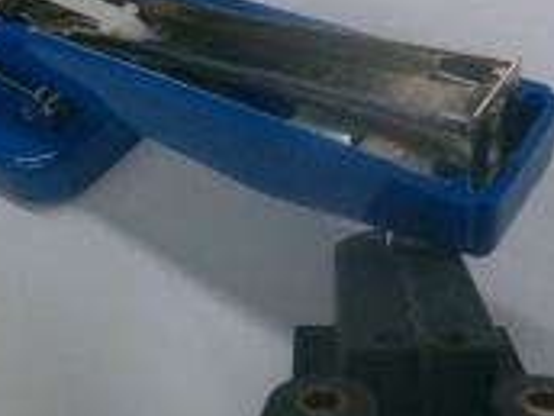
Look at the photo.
1. Is the separation between pixel (204, 262) and the camera under 30 cm?
yep
2. Given 6 cm, is pixel (66, 375) nearer the camera than that?
nope
3. Give me the depth of pixel (72, 120). Roughly is fine.
14 cm
4. Pixel (523, 191) is it farther from camera than pixel (37, 172)?
nope
5. How far is pixel (95, 201) from where the picture was taken? Roughly is fine.
15 cm
6. Estimate the camera's range to pixel (162, 259). Roughly is fine.
14 cm
7. Q: distance between pixel (66, 375) and pixel (72, 120)? Roughly is fine.
5 cm
